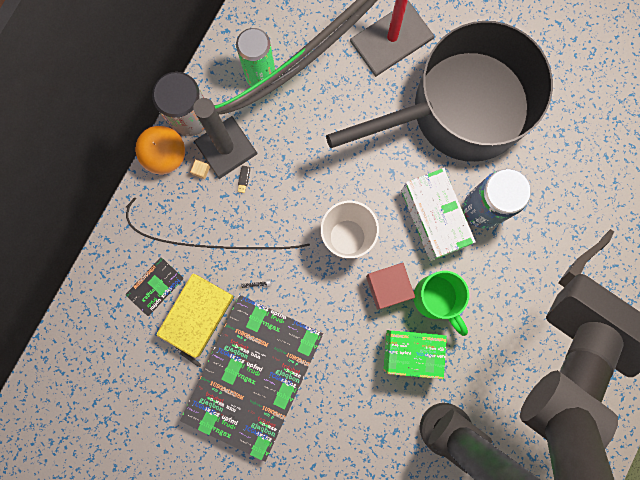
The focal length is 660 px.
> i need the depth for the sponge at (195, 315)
It's roughly 1051 mm from the lens.
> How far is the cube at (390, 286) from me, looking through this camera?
I'd say 1030 mm.
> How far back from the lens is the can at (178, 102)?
1015 mm from the camera.
